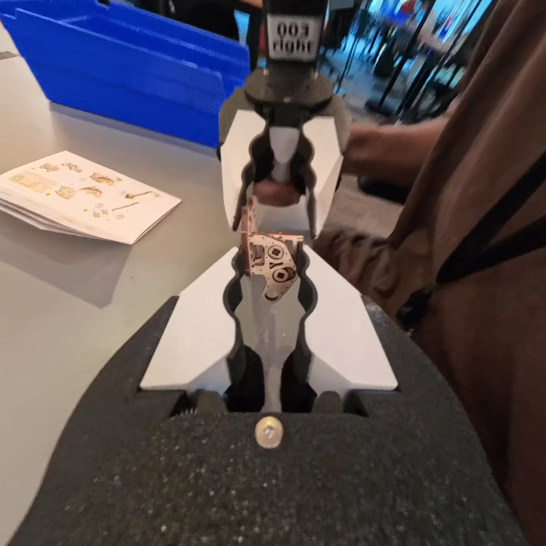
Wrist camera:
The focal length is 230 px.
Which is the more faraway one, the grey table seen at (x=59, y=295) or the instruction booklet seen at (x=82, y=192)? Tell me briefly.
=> the instruction booklet
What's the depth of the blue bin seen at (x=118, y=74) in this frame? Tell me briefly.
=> The blue bin seen at (x=118, y=74) sits about 31.3 cm away.
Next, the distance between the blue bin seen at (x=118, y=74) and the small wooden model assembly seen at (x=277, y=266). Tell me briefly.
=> I get 38.7 cm.
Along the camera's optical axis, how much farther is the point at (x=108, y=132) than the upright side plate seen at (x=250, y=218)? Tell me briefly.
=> The point at (x=108, y=132) sits 20.7 cm further back.
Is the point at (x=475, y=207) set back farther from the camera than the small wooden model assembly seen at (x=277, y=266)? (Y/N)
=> Y
